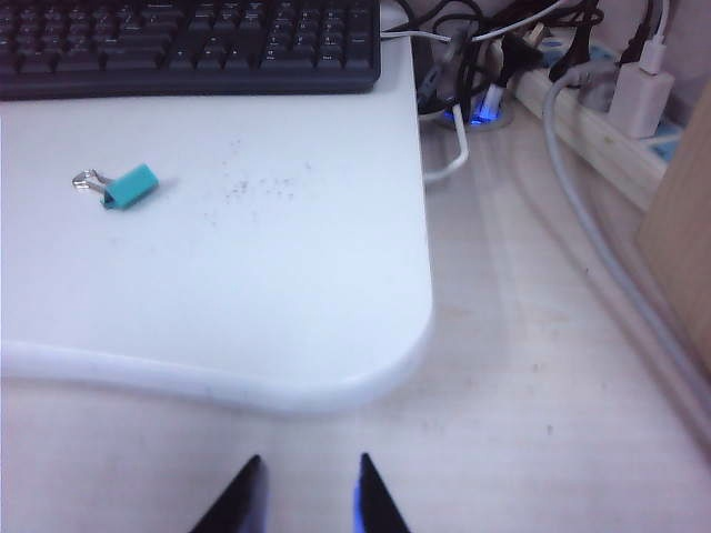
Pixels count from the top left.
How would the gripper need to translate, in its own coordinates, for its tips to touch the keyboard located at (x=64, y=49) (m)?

0.207 left, 0.025 up, 0.318 forward

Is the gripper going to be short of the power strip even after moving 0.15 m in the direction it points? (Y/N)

Y

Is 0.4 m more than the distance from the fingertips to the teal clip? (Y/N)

Y

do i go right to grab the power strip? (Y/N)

Y

